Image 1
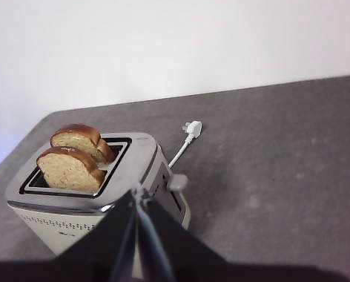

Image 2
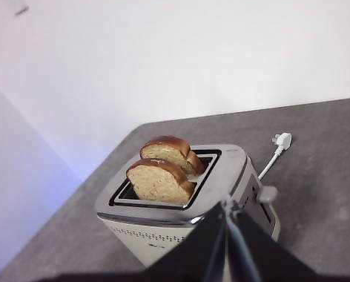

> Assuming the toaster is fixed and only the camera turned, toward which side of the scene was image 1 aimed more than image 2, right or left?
right
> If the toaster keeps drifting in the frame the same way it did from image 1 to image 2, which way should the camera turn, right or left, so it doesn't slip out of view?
right
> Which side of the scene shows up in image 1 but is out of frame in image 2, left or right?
right
